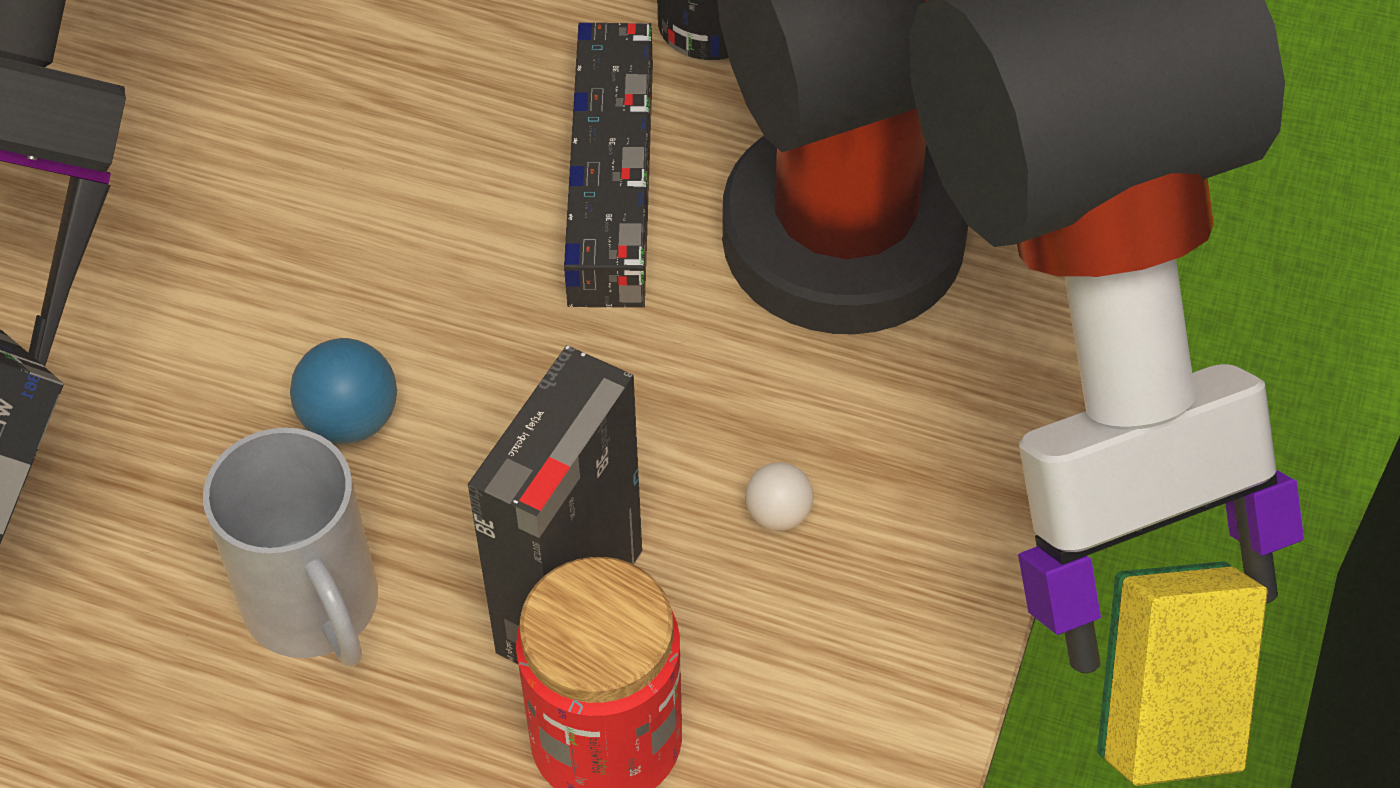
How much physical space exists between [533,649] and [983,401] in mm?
340

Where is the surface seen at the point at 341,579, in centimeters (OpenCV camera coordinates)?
(-17.6, 9.1, 111.4)

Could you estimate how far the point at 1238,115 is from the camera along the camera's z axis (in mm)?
905

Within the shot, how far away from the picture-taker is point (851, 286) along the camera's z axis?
1.245m

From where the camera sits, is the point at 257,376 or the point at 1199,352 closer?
the point at 257,376

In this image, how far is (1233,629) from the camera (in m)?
1.020

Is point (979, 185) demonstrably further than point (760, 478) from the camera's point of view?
No

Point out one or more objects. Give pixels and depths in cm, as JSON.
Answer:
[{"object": "jar", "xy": [601, 676], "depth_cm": 101.2}, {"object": "ball", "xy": [343, 390], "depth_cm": 118.7}]

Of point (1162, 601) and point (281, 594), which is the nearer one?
point (1162, 601)

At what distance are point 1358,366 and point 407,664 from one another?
1.281 meters

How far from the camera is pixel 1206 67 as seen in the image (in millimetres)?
892

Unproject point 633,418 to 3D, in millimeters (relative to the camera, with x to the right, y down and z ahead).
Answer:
(-32, 12, 1083)

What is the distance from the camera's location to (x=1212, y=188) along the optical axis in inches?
89.94

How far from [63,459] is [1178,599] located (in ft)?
1.970

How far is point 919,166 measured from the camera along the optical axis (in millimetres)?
1229

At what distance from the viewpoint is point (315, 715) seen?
1138 mm

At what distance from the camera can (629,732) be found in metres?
1.043

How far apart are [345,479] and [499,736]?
0.152 m
